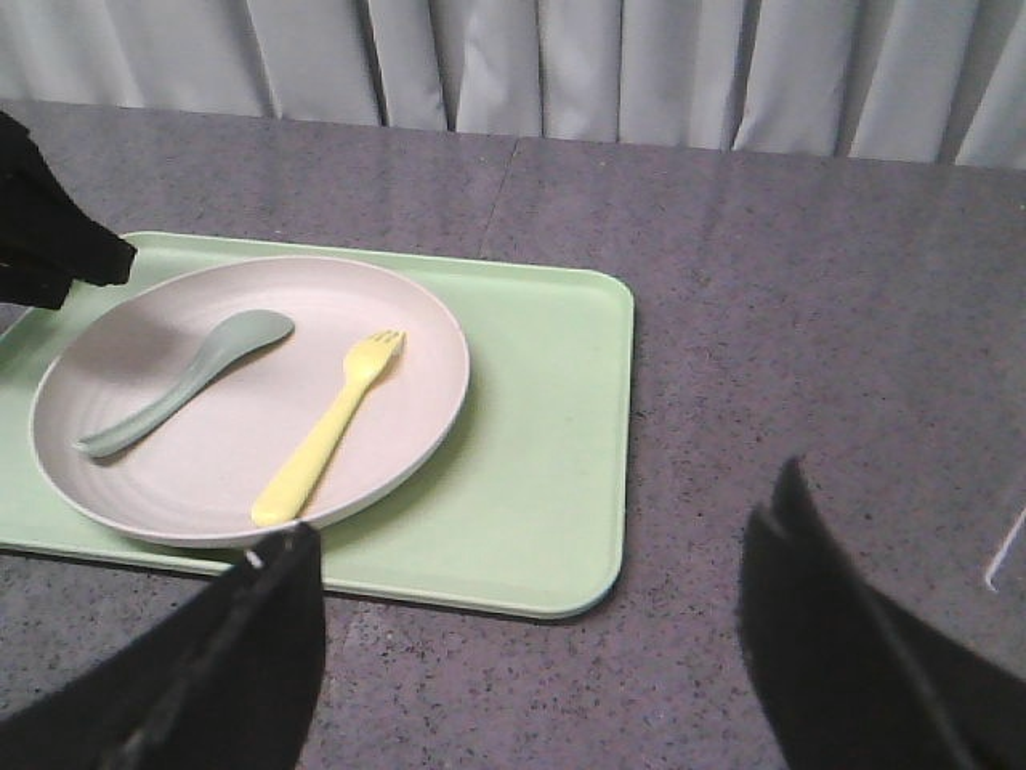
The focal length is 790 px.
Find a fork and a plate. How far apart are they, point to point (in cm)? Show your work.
Fork: at (279, 504), depth ≈ 38.4 cm
Plate: at (183, 488), depth ≈ 40.0 cm
Offset in the image plane ≈ 5.3 cm
Depth offset = 40.0 - 38.4 = 1.6 cm
Total distance = sqrt(offset in the image plane^2 + depth offset^2) = sqrt(5.3^2 + 1.6^2) = 5.5 cm
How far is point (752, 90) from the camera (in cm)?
69.8
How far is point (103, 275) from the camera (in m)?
0.416
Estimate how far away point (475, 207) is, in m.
0.634
